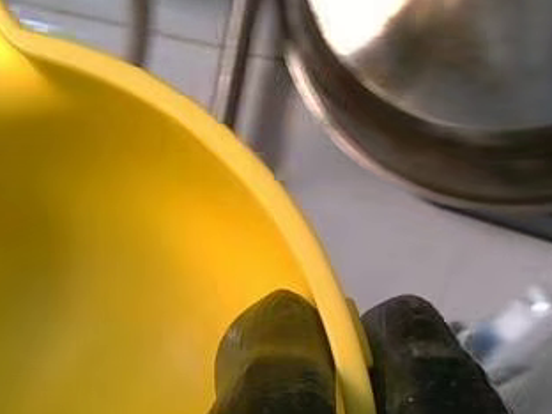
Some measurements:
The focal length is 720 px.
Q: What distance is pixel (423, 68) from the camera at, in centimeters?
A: 36.0 centimeters from the camera.
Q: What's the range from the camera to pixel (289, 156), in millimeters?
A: About 437 millimeters from the camera.
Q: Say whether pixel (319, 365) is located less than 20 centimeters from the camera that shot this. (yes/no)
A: yes
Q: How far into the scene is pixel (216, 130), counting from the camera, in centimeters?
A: Pixel (216, 130) sits about 8.4 centimeters away.
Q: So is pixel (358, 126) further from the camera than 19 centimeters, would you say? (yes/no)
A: yes
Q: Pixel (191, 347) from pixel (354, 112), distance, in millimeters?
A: approx 283 millimeters
